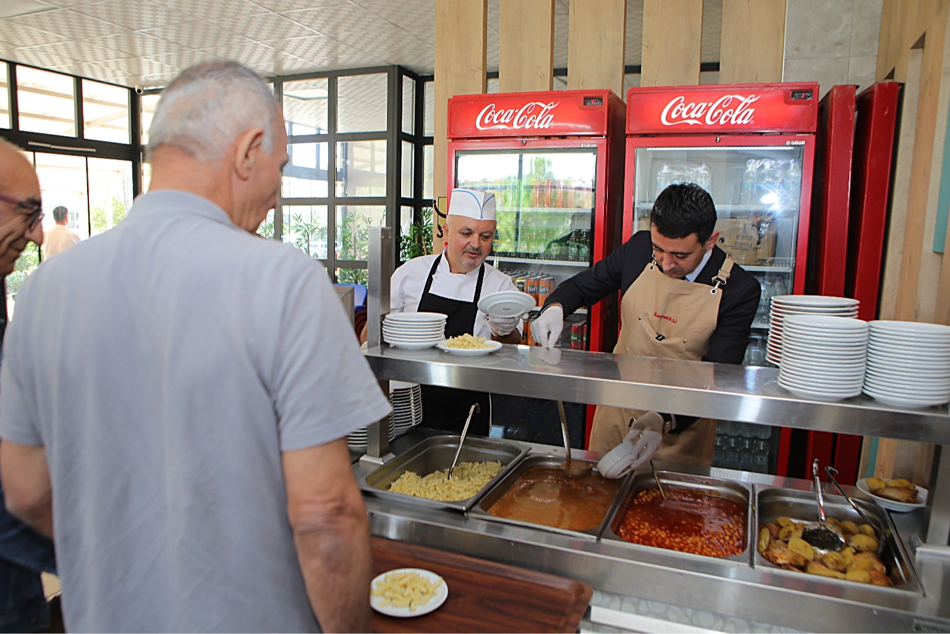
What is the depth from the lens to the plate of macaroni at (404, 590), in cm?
154.4
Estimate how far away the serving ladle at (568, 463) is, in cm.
219.1
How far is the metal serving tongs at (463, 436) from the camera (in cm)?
222.5
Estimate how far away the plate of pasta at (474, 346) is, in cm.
206.8
